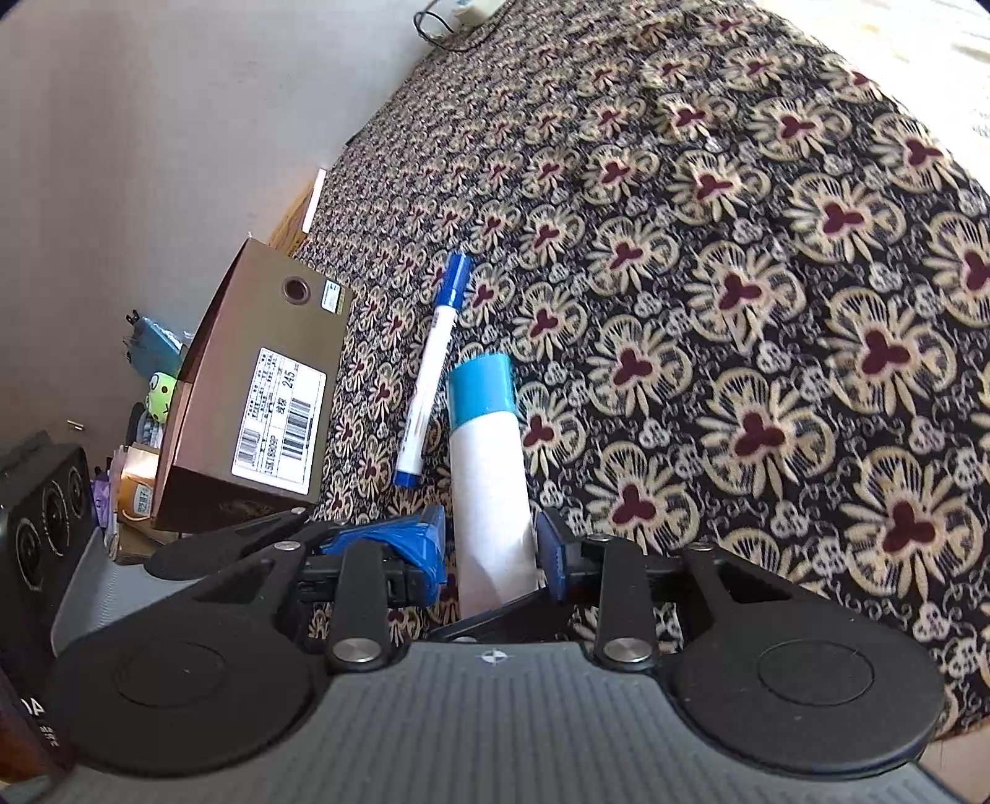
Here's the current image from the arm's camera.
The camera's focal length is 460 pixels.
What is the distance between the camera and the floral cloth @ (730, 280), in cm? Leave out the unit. 14.0
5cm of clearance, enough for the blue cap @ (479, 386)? Yes
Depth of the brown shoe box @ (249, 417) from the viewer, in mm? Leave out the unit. 286
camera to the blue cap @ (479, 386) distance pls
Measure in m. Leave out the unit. 0.190
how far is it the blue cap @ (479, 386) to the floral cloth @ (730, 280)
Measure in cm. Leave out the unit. 10.6
